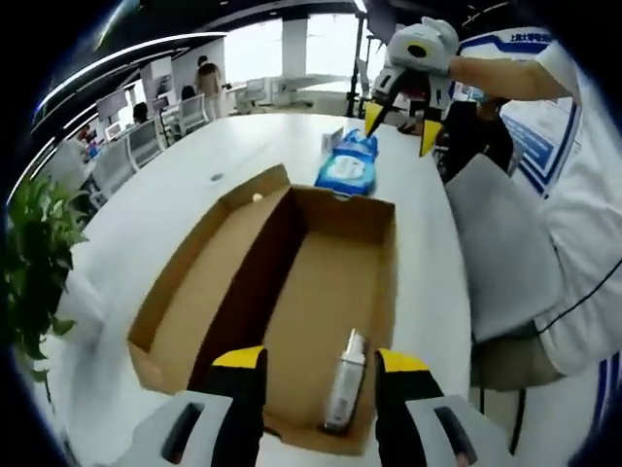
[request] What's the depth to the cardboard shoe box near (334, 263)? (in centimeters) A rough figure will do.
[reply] 31 centimeters.
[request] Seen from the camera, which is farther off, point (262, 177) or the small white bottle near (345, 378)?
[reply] Point (262, 177).
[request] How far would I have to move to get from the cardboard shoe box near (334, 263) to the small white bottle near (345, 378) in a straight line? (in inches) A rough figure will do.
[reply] 7 inches.
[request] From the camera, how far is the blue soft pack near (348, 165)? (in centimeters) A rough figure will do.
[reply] 43 centimeters.
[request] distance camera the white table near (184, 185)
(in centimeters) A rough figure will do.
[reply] 47 centimeters.
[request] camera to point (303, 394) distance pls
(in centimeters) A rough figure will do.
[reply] 19 centimeters.
